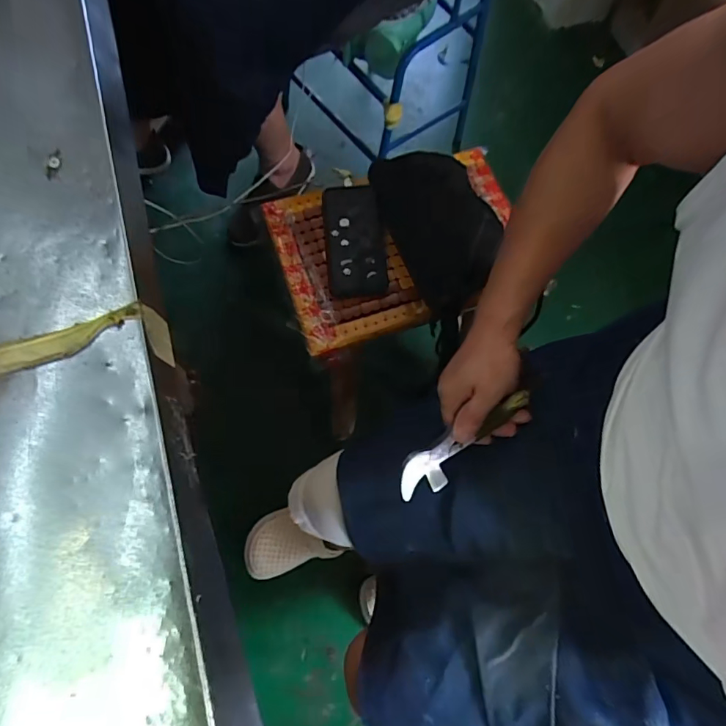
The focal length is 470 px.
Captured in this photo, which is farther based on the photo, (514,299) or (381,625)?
(381,625)

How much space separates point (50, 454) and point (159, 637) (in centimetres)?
14.2

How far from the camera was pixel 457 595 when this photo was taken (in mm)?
517

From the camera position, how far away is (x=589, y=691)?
1.410 feet

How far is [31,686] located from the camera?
281mm

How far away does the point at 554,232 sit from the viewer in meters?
0.436

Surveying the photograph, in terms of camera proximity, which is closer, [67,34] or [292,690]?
[67,34]

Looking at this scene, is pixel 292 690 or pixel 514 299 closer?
pixel 514 299

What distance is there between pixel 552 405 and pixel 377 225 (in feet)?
1.137

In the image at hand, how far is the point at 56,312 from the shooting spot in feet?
1.147

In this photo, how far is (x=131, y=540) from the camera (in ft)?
1.006

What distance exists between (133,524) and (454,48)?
1788mm

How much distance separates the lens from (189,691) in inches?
11.29

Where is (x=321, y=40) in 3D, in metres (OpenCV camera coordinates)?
(-0.078, -0.600, 0.872)

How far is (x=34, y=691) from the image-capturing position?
0.920 ft

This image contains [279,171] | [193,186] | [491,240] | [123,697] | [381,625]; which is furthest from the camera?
[193,186]

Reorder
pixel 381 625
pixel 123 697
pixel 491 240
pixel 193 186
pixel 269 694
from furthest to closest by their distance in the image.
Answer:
pixel 193 186, pixel 269 694, pixel 491 240, pixel 381 625, pixel 123 697

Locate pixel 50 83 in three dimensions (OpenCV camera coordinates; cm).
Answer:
(-29.3, -26.2, 43.3)

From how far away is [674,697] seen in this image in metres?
0.420

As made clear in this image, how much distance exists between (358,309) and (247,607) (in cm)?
68.4

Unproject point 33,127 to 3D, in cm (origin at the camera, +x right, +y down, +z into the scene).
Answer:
(-29.1, -20.8, 40.6)

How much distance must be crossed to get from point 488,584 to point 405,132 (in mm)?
1102

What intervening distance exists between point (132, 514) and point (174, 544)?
0.116 ft
